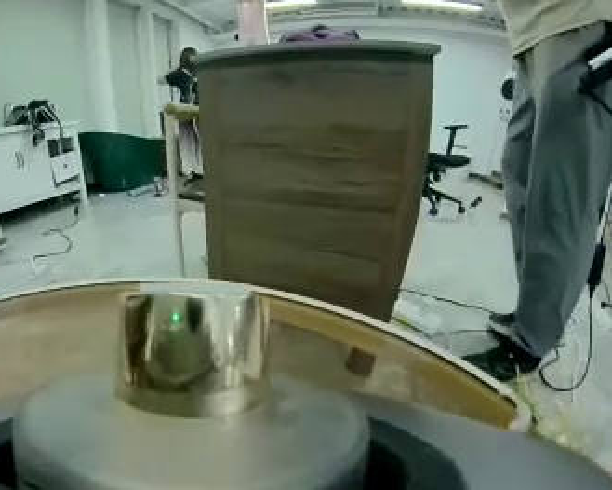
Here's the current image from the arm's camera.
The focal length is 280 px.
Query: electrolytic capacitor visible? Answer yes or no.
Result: no
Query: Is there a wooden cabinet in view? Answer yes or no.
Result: yes
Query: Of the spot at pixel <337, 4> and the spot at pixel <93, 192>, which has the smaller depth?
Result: the spot at pixel <93, 192>
